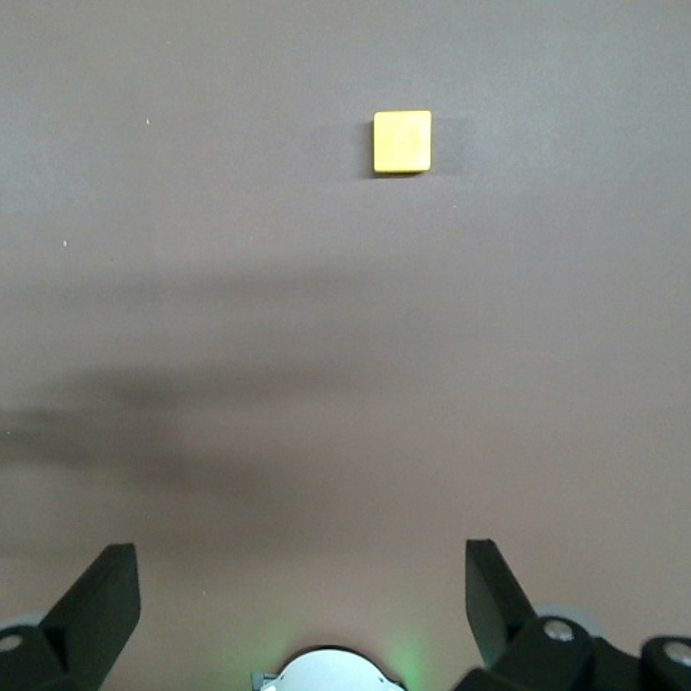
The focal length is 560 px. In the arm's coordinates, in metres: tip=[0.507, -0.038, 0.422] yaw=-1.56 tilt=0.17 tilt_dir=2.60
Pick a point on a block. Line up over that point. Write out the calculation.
Block: at (402, 143)
Going straight down, the gripper lands at: (360, 299)
Offset right in the picture ≈ 0.040 m
Offset up in the picture ≈ 0.148 m
Picture right, in the arm's axes = (cos(yaw), sin(yaw)) = (cos(-1.56), sin(-1.56)) = (0.011, -1.000)
Picture up, in the arm's axes = (-sin(yaw), cos(yaw)) = (1.000, 0.011)
Move = offset right × picture right + offset up × picture up = 0.040 × (0.011, -1.000) + 0.148 × (1.000, 0.011) = (0.148, -0.038) m
Goal = tip + move = (0.507, -0.038) + (0.148, -0.038) = (0.655, -0.076) m
Length of the move = √(0.148² + (-0.038)²) = 0.153 m
Already lined up (within 0.02 m)? 0.153 ≥ 0.02, so no
